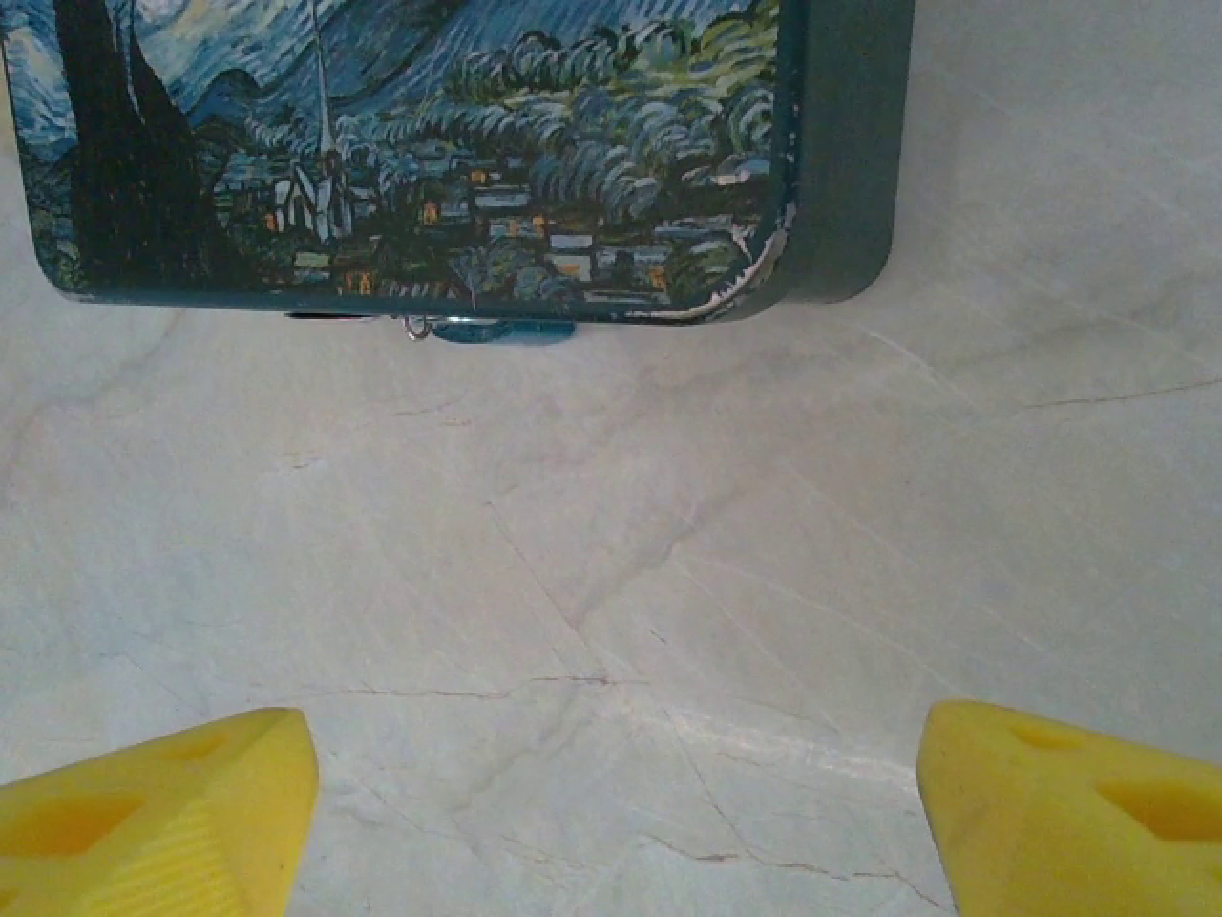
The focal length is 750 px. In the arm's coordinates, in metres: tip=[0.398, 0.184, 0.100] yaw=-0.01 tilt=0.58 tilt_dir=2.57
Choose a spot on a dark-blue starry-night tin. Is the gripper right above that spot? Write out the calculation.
Dark-blue starry-night tin: pixel (442, 134)
Where the gripper would land: (803, 559)
Offset right in the image ≈ -0.032 m
Offset up in the image ≈ 0.078 m
Image right, in the arm's axes = (cos(yaw), sin(yaw)) = (cos(-0.01), sin(-0.01)) = (1.000, -0.010)
Image up, in the arm's axes = (-sin(yaw), cos(yaw)) = (0.010, 1.000)
Move = offset right × image right + offset up × image up = -0.032 × (1.000, -0.010) + 0.078 × (0.010, 1.000) = (-0.031, 0.078) m
New position = tip + move = (0.398, 0.184) + (-0.031, 0.078) = (0.367, 0.262) m
Distance to move = √((-0.031)² + 0.078²) = 0.084 m
Lined up (within 0.02 m)? 0.084 ≥ 0.02, so no
